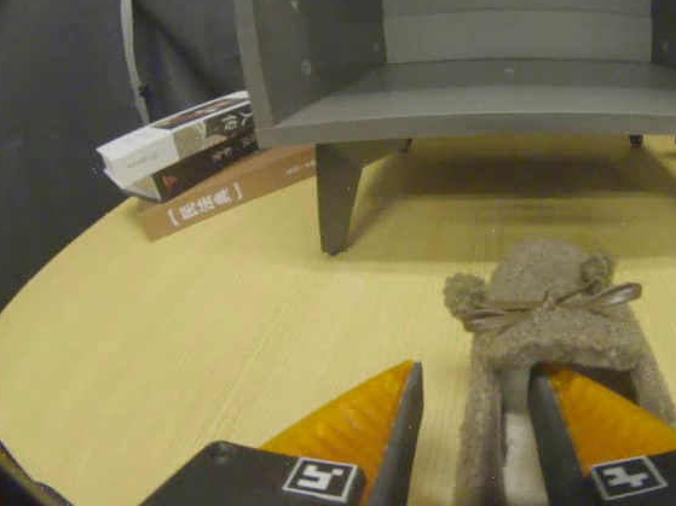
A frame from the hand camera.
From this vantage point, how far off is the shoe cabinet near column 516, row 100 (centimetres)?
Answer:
20.6 centimetres
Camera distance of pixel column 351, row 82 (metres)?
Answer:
0.351 metres
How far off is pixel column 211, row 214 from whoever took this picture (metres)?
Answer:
0.480 metres
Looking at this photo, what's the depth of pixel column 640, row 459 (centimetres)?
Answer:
5.7 centimetres
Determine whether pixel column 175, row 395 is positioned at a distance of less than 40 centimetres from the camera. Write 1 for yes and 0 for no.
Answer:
1
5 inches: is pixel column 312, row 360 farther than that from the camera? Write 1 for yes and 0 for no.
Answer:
1
